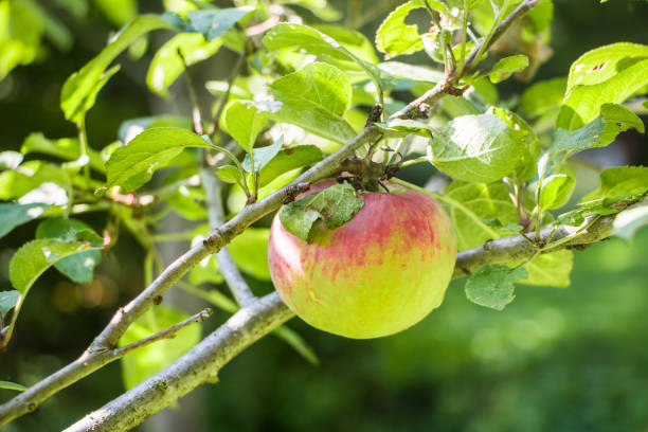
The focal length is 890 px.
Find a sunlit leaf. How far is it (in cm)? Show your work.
Location: (97, 66)
Edges: (63, 109), (153, 15)
Span in pixels = √((153 - 63)² + (109 - 15)²) = 130 px
Real span ≈ 6.2 cm
Depth = focal length × real span / span in pixels = 890 × 6.2 / 130 = 42.4 cm
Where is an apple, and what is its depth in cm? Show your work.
Location: (367, 266)
Edges: (279, 293), (454, 240)
Span in pixels = √((454 - 279)² + (293 - 240)²) = 183 px
Real span ≈ 6.8 cm
Depth = focal length × real span / span in pixels = 890 × 6.8 / 183 = 33.1 cm
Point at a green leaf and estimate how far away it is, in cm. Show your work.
Location: (329, 48)
Edges: (271, 29), (393, 79)
Span in pixels = √((393 - 271)² + (79 - 29)²) = 132 px
Real span ≈ 5.2 cm
Depth = focal length × real span / span in pixels = 890 × 5.2 / 132 = 35.1 cm
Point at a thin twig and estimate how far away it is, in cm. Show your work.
Location: (223, 252)
Edges: (203, 167), (241, 305)
Span in pixels = √((241 - 203)² + (305 - 167)²) = 143 px
Real span ≈ 6.6 cm
Depth = focal length × real span / span in pixels = 890 × 6.6 / 143 = 41.1 cm
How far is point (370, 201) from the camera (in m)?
0.333
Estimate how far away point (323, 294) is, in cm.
33.2
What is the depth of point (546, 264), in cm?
38.5
